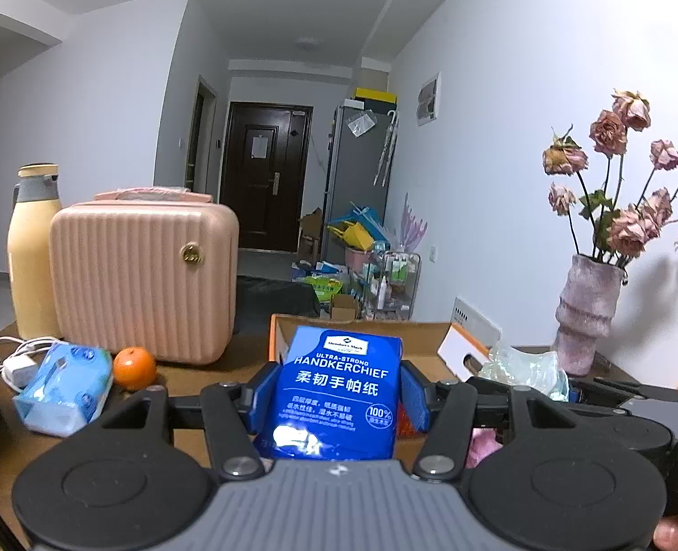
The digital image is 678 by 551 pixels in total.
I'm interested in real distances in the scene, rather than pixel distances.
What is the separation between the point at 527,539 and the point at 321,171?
484.6 cm

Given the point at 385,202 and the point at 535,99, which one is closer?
the point at 535,99

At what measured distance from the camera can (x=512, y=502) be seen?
43mm

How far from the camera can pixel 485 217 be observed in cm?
140.2

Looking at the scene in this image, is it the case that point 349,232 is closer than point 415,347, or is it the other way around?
point 415,347

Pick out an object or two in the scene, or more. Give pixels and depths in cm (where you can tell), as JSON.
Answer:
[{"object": "pink ribbed case", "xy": [145, 278], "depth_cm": 41.3}, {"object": "light blue tissue pack", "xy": [64, 388], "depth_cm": 26.8}, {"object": "yellow flask", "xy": [32, 251]}, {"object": "orange-edged cardboard box", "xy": [427, 341], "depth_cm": 60.2}, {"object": "dark blue handkerchief tissue pack", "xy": [337, 390], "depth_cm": 12.8}, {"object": "orange", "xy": [134, 368], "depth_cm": 37.2}]

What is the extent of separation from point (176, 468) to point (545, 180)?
4.122 ft

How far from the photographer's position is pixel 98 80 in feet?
6.398

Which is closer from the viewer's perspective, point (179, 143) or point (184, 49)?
point (184, 49)

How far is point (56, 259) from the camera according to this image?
0.376m

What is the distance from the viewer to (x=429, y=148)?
2.099 meters

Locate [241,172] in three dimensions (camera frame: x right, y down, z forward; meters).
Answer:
(-1.371, -1.459, 4.469)

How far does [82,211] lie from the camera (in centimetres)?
37.4

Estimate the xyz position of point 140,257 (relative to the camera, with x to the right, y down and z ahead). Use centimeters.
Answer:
(-27.2, -2.7, 40.3)

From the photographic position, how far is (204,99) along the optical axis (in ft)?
11.424

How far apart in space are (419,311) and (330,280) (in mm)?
934

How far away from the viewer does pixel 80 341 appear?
0.416 metres

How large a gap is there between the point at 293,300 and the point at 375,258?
111.8 cm
